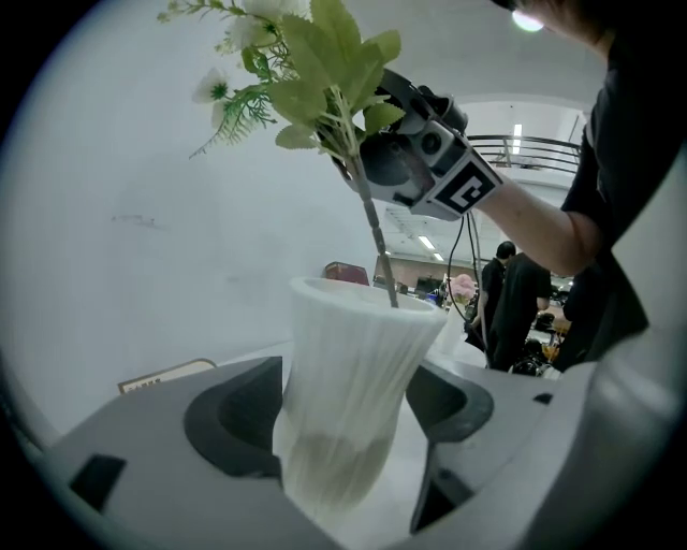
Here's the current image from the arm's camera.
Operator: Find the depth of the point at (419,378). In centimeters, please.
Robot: about 6.4 cm
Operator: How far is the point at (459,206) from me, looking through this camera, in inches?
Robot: about 5.0 in
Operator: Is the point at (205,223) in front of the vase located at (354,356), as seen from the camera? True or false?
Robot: false
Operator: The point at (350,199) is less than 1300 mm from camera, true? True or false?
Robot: true
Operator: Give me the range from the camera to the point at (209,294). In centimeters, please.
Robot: about 28.5 cm
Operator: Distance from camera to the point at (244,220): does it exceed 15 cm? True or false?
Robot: true
